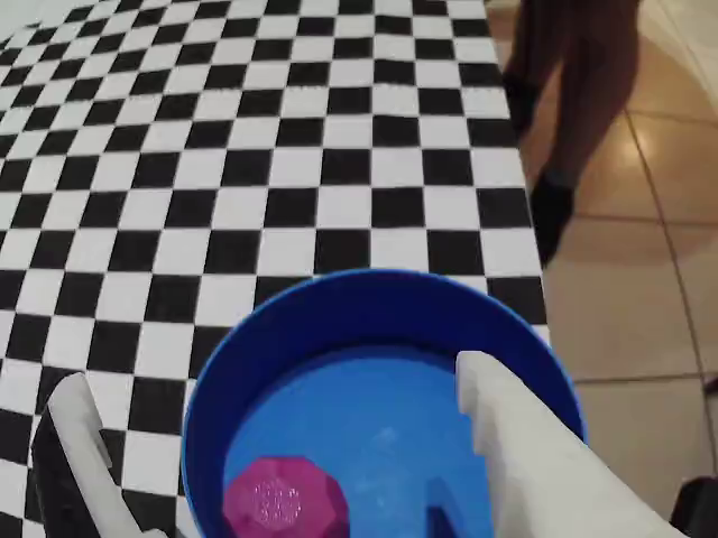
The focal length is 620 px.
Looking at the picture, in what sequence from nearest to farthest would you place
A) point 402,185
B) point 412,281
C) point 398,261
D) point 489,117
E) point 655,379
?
point 412,281 < point 398,261 < point 402,185 < point 489,117 < point 655,379

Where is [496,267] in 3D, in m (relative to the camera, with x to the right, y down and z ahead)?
(0.034, 0.001, 0.225)

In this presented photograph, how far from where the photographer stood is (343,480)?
6.90 inches

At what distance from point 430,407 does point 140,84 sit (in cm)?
20.9

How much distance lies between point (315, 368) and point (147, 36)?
0.220 meters

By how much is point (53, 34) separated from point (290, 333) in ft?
0.899

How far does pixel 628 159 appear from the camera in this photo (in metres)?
0.991

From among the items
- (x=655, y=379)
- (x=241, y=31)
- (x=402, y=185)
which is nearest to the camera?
(x=402, y=185)

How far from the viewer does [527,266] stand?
227 millimetres

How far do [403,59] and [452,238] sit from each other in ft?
0.361

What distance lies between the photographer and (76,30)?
0.299m

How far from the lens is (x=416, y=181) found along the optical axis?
9.65 inches

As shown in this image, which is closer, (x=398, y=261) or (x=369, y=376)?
(x=369, y=376)

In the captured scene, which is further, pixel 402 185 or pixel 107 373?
pixel 402 185

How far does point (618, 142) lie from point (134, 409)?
3.251 feet

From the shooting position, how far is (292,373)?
0.634 feet

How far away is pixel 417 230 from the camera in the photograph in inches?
9.11

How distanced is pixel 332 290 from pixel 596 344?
2.213ft

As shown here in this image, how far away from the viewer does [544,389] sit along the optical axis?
0.163 m

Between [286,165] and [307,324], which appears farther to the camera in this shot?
[286,165]

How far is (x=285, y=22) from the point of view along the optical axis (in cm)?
30.3

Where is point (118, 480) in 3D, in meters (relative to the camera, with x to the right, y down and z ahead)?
(-0.092, 0.070, 0.167)

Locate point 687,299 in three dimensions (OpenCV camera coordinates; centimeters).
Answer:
(42.6, 5.3, 83.8)
